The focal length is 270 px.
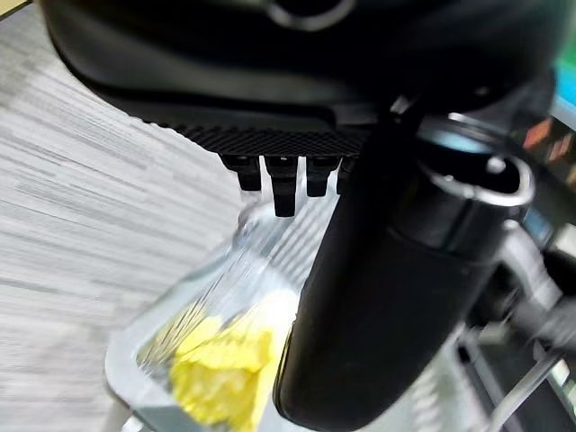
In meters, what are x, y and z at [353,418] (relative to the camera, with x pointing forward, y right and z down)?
(0.082, 0.016, 0.057)

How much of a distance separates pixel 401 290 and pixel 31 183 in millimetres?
1000

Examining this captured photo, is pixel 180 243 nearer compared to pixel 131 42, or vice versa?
pixel 131 42

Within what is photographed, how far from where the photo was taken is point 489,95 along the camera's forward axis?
0.162ft

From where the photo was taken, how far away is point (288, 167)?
12.7 cm

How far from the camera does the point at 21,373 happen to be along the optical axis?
516 millimetres

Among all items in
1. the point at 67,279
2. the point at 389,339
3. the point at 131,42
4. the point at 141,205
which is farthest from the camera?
the point at 141,205

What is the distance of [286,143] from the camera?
0.07 meters

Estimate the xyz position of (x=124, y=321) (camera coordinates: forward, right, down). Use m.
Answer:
(0.694, -0.444, 0.239)

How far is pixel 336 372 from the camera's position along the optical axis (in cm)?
7.5

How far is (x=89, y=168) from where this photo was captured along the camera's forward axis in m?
0.87

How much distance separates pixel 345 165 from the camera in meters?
0.11

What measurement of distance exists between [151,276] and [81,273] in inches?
6.55

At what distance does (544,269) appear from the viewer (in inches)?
8.84

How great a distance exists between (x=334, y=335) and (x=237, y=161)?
0.08 metres

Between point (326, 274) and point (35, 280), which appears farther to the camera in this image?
point (35, 280)

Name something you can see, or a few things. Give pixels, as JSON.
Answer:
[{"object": "vegetable", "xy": [220, 373]}]

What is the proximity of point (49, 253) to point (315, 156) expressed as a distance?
2.765 ft
